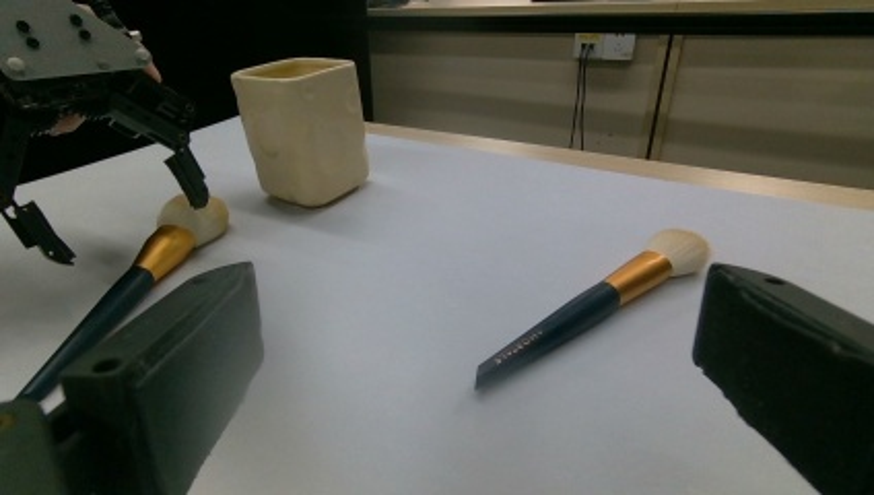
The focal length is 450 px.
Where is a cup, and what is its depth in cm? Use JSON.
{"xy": [304, 128], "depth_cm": 34.4}
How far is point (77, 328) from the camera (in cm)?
24.8
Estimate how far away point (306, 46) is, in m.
1.18
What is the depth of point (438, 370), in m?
0.22
